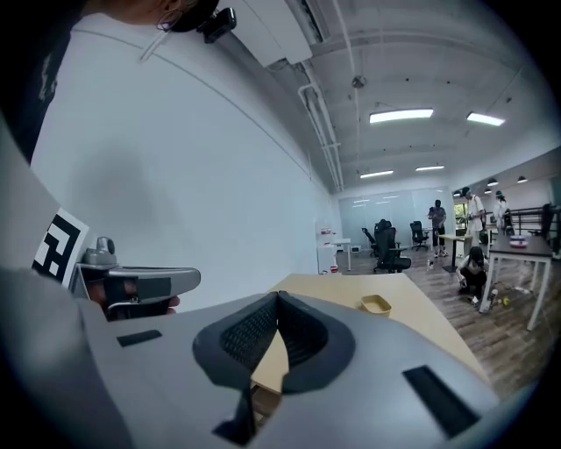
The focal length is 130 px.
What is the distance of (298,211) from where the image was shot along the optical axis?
161.3 centimetres

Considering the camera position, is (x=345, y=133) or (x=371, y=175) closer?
(x=345, y=133)

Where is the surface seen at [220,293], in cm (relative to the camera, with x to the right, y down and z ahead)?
(-28.3, 31.8, 56.0)

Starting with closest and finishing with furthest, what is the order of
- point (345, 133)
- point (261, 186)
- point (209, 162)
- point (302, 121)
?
point (209, 162) → point (261, 186) → point (302, 121) → point (345, 133)

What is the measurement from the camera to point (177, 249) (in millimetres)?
420

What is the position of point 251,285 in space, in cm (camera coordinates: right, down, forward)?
(-17.5, 35.7, 75.4)

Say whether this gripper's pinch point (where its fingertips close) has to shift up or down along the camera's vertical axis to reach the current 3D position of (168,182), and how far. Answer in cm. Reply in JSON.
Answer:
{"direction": "up", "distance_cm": 21.9}

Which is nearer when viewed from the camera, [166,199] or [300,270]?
[166,199]

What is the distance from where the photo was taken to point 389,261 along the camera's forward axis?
186.3cm

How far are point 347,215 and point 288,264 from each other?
4.48 m

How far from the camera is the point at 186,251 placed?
0.45 meters

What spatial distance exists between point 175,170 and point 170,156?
0.207ft

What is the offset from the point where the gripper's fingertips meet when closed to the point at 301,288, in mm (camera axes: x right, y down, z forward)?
(159, 393, 796)

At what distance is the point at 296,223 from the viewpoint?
1.51 meters

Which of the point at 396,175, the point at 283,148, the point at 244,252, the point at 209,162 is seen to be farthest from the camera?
the point at 396,175

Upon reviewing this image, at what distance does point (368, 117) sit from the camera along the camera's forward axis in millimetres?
2181

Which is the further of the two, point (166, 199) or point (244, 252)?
point (244, 252)

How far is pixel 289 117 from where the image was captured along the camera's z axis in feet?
6.01

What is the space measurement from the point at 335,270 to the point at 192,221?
1.97 m

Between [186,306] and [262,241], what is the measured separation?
595 millimetres

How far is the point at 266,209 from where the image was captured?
0.98 meters

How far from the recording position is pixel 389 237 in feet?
8.24

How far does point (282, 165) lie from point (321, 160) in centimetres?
318.1

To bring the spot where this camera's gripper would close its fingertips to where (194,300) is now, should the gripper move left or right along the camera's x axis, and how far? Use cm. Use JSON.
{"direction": "left", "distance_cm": 34.2}

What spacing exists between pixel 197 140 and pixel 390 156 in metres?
5.89

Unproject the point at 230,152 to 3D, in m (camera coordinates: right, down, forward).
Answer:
(-0.292, -0.443, 0.700)

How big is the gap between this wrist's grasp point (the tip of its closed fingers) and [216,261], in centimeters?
55.8
